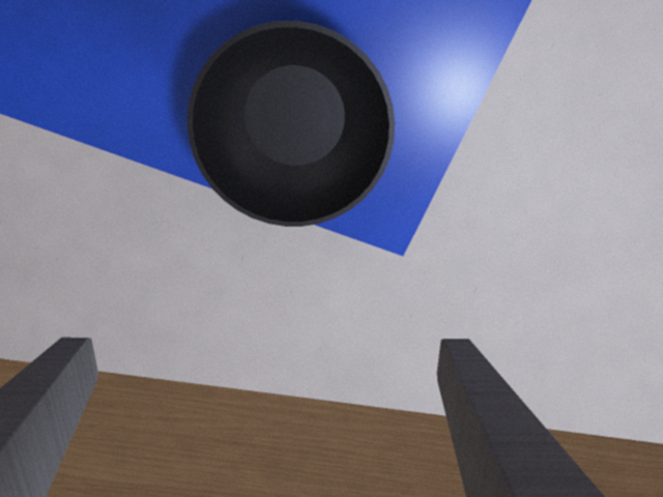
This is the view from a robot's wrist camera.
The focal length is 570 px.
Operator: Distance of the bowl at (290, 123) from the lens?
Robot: 33.7cm
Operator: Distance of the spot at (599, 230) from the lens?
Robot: 37.2cm
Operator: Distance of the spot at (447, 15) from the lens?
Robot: 31.4cm
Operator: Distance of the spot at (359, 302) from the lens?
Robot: 39.7cm
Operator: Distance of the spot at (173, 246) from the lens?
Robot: 37.7cm
